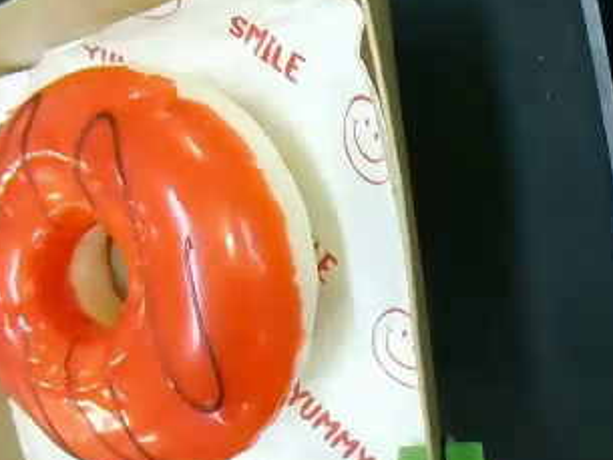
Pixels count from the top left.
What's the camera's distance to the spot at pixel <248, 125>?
about 14.0cm
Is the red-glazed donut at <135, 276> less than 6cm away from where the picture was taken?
no
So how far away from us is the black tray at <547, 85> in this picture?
about 17.5cm
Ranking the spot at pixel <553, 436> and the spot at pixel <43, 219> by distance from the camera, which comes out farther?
the spot at pixel <553, 436>
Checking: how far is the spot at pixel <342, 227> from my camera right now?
about 14.4cm
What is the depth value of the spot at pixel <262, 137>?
about 14.1cm
